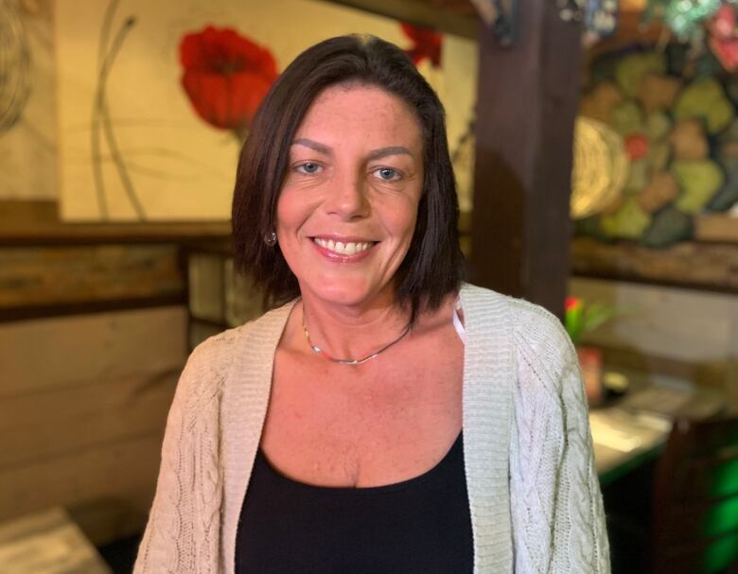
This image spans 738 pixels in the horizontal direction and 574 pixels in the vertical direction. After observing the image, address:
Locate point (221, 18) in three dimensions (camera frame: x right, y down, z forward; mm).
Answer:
(-612, -1118, 2818)

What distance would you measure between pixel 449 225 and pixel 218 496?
0.55m

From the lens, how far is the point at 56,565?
159 cm

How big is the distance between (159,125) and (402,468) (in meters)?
2.16

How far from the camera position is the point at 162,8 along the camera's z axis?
8.77 ft

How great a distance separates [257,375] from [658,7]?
2.14 meters

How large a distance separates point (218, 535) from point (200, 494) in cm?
7

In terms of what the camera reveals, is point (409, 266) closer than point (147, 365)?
Yes

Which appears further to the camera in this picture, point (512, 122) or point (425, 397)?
point (512, 122)

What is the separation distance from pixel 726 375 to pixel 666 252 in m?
0.76

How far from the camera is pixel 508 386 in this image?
0.99m

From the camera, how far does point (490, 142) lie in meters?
1.79

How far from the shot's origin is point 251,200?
101 cm

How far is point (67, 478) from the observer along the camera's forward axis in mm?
2844

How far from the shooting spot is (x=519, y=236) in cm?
175

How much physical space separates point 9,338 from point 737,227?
351 cm

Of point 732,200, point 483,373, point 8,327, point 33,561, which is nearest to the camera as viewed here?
point 483,373

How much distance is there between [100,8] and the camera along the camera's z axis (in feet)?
8.25

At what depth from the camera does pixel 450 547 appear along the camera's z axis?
0.94 meters

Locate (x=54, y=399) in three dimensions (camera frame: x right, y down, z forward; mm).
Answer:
(-1280, 458, 2756)

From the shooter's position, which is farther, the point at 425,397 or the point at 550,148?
the point at 550,148

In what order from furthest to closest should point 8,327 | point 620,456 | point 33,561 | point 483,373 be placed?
point 8,327, point 620,456, point 33,561, point 483,373

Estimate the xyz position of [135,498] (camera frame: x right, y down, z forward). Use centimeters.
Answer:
(-106, 96, 307)
